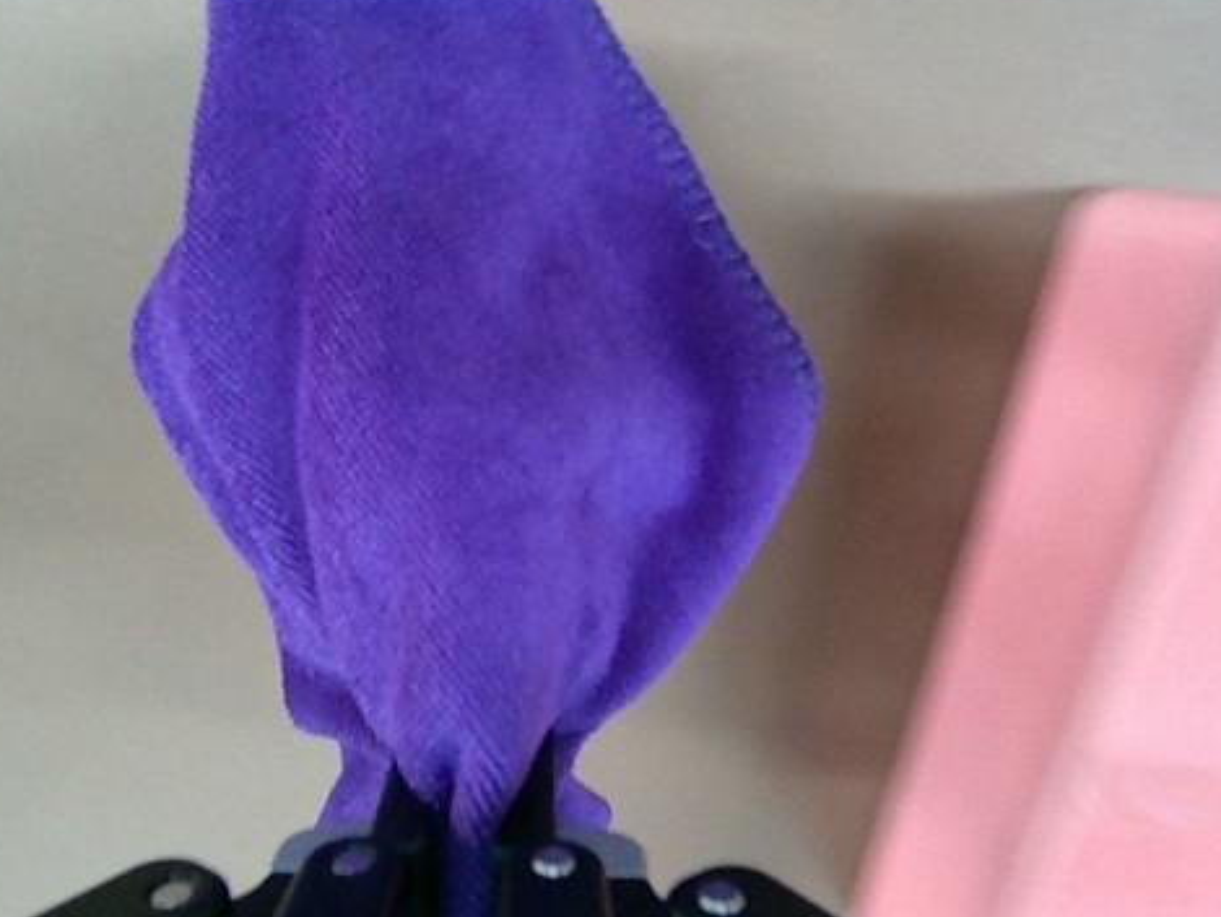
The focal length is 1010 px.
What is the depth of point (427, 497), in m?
0.158
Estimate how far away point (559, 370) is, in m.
0.166
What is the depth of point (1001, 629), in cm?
34.6
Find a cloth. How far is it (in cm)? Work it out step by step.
Position in the image: (481, 385)
Opposite edges: (236, 549), (786, 321)
Span in the image = √((786 - 236)² + (549 - 321)²) = 595 px
Actual span ≈ 10.0 cm
Depth = focal length × actual span / span in the image = 1010 × 10.0 / 595 = 17.0 cm
